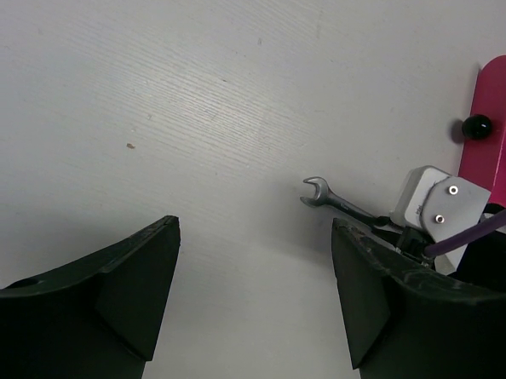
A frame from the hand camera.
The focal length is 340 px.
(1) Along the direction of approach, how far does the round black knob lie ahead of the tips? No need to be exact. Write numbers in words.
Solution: Twenty-two centimetres
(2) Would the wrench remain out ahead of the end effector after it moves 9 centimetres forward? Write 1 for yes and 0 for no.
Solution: 1
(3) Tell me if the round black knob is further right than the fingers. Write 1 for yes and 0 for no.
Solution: 1
